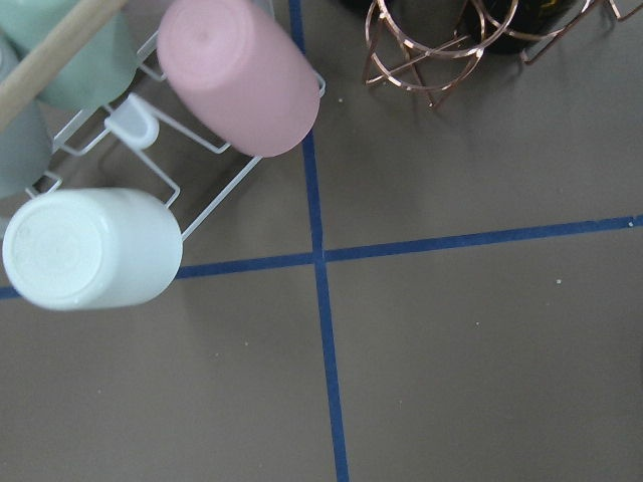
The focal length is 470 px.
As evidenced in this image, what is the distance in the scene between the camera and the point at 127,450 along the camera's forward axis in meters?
0.384

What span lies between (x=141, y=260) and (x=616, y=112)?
39.4 cm

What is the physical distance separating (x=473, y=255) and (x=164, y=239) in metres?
0.247

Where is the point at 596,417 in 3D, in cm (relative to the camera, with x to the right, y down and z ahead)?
(23.0, 14.5, 38.9)

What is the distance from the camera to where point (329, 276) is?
0.389 meters

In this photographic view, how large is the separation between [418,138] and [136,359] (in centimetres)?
29.9

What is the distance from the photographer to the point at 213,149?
15.18 inches

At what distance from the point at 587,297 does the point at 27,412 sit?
47.5 cm

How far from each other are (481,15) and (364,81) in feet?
0.329

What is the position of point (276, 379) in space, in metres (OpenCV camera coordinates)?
(-0.037, 0.112, 0.387)

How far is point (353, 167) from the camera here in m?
0.391

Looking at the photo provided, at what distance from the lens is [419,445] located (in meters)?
0.387

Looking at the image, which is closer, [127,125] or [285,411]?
[127,125]

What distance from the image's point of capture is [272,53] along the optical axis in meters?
0.247

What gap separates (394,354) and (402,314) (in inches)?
1.34

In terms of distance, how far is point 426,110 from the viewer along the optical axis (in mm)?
393

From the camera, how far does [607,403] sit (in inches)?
15.34

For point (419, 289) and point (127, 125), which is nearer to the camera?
point (127, 125)

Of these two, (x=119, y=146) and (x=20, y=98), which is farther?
(x=119, y=146)

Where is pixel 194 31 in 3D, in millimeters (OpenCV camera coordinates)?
(-64, -106, 233)

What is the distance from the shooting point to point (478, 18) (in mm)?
360
